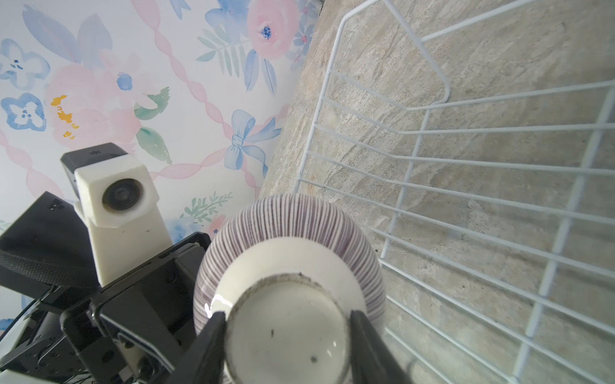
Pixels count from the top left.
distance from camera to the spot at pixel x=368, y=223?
It's about 29.7 centimeters away.
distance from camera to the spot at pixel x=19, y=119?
It's about 37.0 centimeters away.
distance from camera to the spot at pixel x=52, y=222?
It's about 17.0 centimeters away.
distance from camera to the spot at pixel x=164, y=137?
It's about 49.9 centimeters away.
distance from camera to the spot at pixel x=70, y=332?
It's about 12.8 centimeters away.
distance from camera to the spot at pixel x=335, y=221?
It's about 11.6 centimeters away.
